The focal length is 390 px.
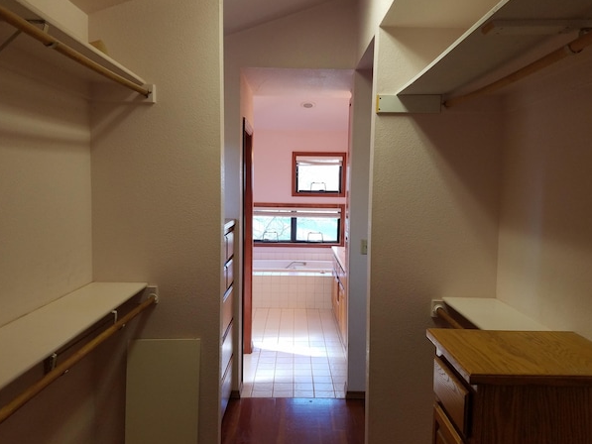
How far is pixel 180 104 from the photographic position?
1807 millimetres

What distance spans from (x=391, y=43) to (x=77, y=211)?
1635 millimetres

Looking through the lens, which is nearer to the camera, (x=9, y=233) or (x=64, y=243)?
(x=9, y=233)

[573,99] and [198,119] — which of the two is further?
[198,119]

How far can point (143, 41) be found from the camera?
1.80m

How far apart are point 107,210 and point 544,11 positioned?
5.97 ft

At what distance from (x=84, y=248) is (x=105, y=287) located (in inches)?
8.1

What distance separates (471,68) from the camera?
1.40 m

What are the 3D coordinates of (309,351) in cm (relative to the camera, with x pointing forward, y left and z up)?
(357, -13, -119)

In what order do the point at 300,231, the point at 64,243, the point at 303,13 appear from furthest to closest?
the point at 300,231, the point at 303,13, the point at 64,243

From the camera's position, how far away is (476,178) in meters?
1.84

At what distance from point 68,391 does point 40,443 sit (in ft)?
0.78

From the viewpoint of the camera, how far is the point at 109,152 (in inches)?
71.6

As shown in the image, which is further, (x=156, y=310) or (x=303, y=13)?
(x=303, y=13)

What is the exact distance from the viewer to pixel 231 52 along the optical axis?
102 inches

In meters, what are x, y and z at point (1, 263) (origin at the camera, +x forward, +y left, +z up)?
(1.27, 0.96, -0.13)

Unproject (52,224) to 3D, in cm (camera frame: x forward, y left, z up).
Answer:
(153, 96, -1)

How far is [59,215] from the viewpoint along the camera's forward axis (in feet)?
5.22

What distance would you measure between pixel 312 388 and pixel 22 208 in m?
2.27

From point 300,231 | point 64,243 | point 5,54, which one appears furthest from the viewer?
point 300,231

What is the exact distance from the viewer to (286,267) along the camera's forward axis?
578 centimetres

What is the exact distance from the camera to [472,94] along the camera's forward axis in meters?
1.52

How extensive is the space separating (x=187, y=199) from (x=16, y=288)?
2.45 ft
